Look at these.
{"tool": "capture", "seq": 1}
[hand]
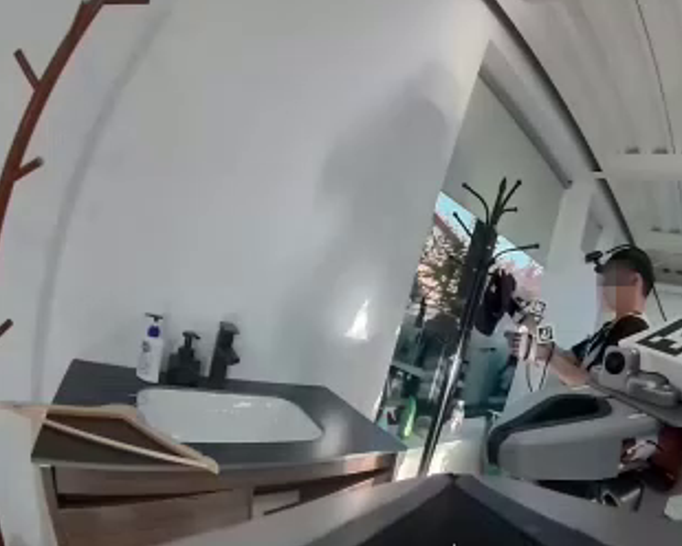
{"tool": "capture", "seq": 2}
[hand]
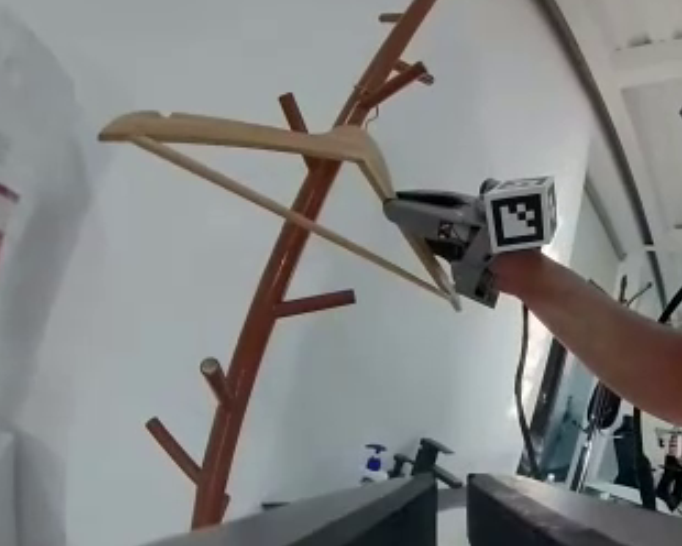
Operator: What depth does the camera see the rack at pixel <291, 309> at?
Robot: Approximately 38 centimetres.
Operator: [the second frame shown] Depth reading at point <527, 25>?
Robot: Approximately 108 centimetres.
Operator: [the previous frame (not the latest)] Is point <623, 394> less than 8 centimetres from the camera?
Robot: No.
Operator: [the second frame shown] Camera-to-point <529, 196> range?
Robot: Approximately 29 centimetres.
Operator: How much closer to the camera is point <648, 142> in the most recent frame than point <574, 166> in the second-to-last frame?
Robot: 68 centimetres.
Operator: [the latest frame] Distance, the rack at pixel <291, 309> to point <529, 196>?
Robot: Approximately 28 centimetres.
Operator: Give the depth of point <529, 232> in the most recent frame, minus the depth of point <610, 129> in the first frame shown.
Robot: -150 centimetres.
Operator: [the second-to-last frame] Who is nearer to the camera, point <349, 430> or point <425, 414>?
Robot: Point <349, 430>.
